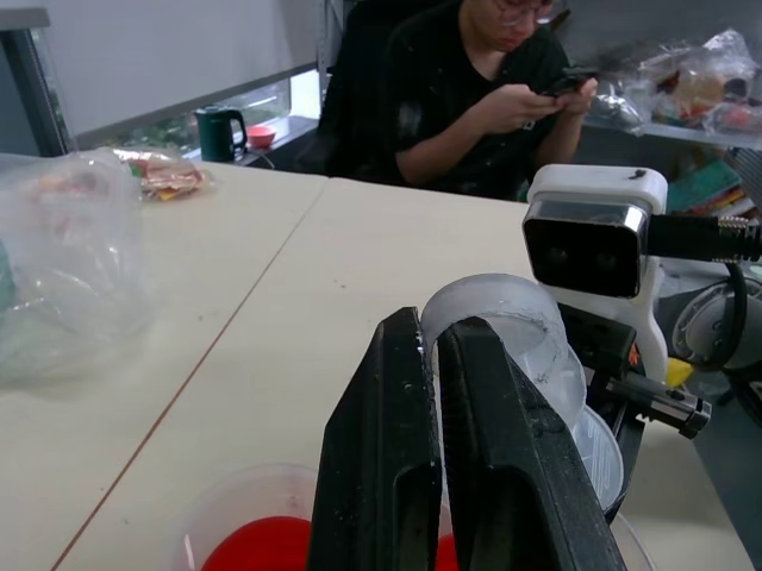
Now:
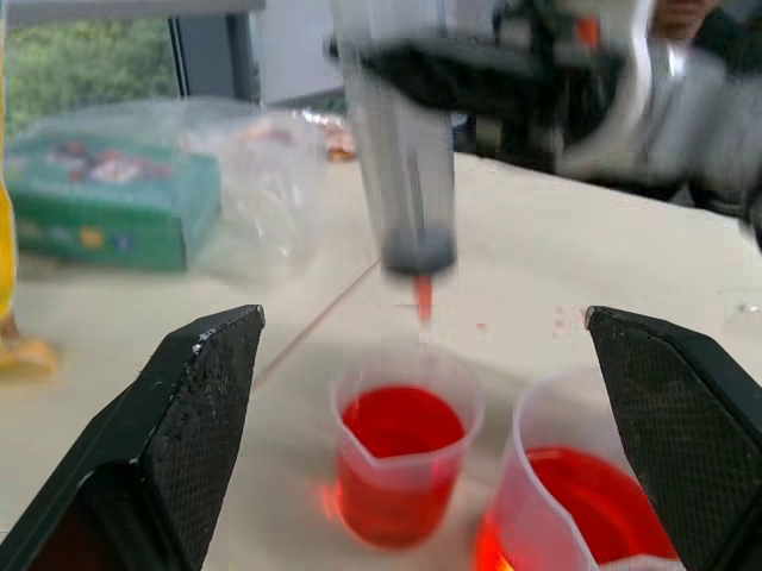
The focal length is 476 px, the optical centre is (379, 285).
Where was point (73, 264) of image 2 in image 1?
out of view
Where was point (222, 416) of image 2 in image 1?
on the gripper
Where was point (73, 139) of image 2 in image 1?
out of view
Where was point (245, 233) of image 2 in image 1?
[54, 316]
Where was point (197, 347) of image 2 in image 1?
on the gripper
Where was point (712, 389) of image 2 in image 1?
on the gripper
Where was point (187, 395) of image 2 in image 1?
on the gripper
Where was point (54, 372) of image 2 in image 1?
out of view
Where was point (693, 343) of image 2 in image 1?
on the gripper
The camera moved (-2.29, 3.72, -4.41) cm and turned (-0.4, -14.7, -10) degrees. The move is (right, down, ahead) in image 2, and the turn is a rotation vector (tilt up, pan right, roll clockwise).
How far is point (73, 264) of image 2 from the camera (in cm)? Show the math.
Same point in image 1: out of view, so can't triangulate
Depth ≈ 41.5 cm
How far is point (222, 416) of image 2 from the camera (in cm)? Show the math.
Same point in image 1: it moves with the camera, so can't triangulate
Depth ≈ 7.8 cm
